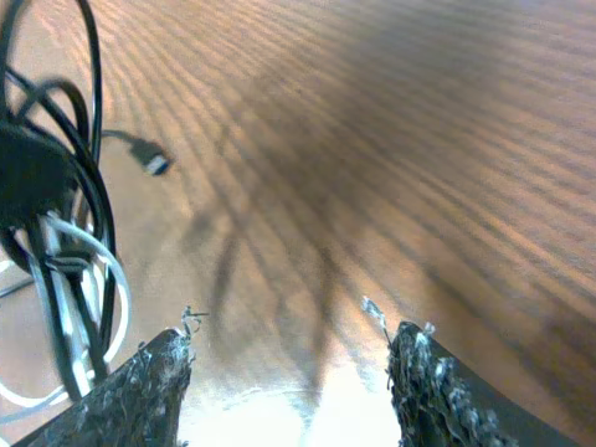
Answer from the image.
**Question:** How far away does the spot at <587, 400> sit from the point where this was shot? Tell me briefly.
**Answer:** The camera is separated from the spot at <587, 400> by 11.5 cm.

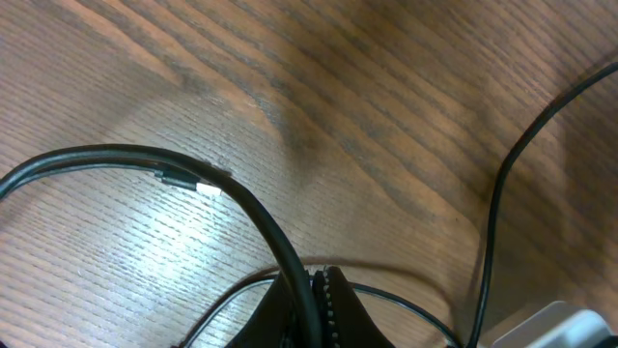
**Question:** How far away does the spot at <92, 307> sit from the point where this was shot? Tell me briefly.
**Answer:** The camera is separated from the spot at <92, 307> by 18.2 cm.

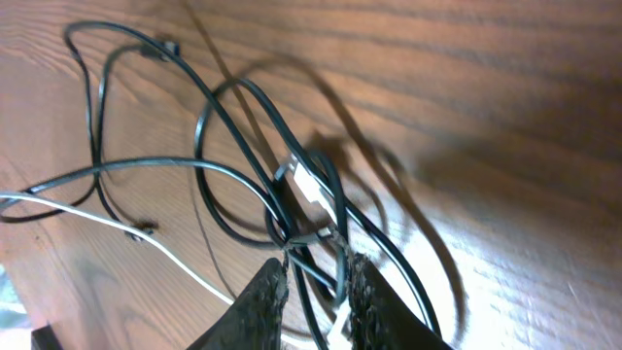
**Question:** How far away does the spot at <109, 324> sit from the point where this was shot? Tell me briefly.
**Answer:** The camera is separated from the spot at <109, 324> by 33.7 cm.

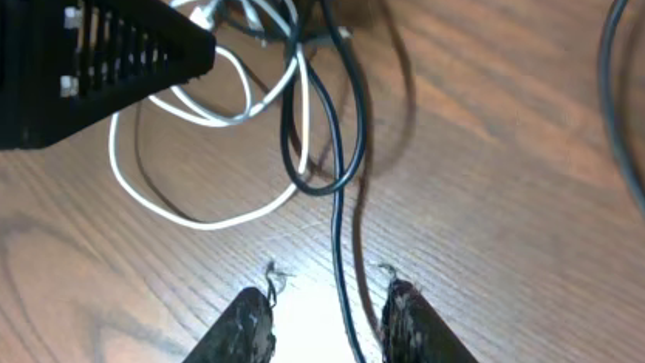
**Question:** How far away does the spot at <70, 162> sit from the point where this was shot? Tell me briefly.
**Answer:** The camera is separated from the spot at <70, 162> by 34.2 cm.

